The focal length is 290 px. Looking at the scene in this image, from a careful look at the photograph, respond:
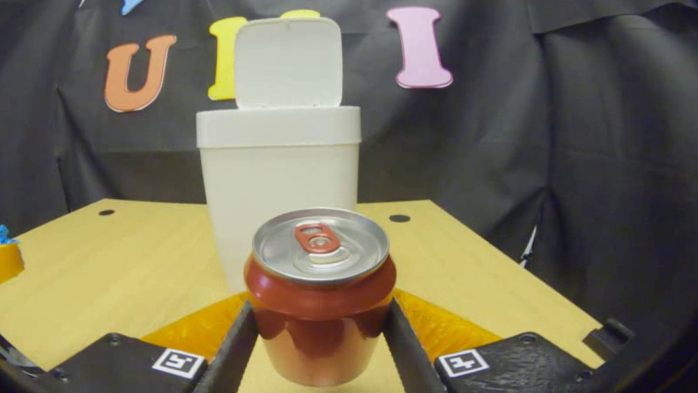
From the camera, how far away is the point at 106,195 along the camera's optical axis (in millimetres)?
762

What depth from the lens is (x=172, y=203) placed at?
76.3cm

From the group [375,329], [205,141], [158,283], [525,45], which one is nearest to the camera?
[375,329]

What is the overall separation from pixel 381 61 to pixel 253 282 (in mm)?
774

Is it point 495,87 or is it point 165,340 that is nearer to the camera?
point 165,340

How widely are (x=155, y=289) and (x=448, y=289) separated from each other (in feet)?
1.48

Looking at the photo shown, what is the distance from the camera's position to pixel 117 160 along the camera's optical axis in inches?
28.55

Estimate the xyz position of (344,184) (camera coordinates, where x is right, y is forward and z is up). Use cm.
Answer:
(-0.5, 32.3, 1.5)

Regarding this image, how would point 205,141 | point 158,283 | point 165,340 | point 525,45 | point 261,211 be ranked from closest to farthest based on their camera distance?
point 165,340 → point 205,141 → point 261,211 → point 158,283 → point 525,45

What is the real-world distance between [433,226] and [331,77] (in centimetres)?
43.5

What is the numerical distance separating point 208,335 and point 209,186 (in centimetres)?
24.9

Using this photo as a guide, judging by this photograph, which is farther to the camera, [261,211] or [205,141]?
[261,211]

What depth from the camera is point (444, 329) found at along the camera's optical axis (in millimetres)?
103

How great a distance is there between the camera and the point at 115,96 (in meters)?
0.67

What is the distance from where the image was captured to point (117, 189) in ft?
2.49

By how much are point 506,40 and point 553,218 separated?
65.5 centimetres

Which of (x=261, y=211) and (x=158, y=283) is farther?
(x=158, y=283)

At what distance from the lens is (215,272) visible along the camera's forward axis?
42.4 cm

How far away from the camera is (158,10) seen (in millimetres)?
600

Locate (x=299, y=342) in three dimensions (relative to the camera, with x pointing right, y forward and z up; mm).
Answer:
(-19, 105, -72)

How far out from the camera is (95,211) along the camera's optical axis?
2.041 ft

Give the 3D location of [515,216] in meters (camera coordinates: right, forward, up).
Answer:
(0.539, 0.800, -0.086)

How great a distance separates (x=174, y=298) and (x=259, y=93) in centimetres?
40.6
